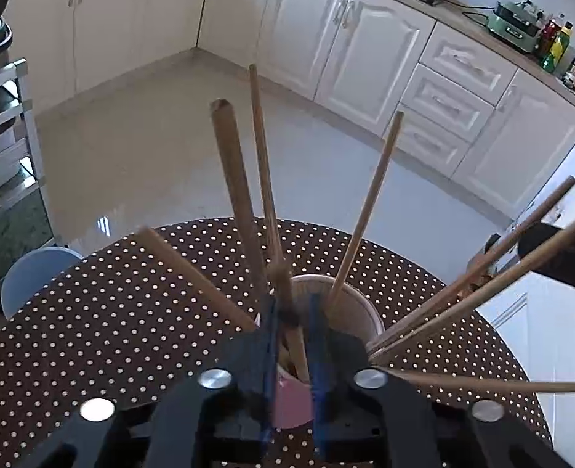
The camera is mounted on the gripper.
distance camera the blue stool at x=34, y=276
29.5 in
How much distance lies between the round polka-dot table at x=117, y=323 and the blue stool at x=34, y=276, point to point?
25.4 in
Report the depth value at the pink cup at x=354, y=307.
9.6 in
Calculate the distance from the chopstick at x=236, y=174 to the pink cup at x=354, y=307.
6.4 in
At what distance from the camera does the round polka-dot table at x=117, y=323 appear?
11.5 in
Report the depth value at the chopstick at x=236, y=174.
4.2 in
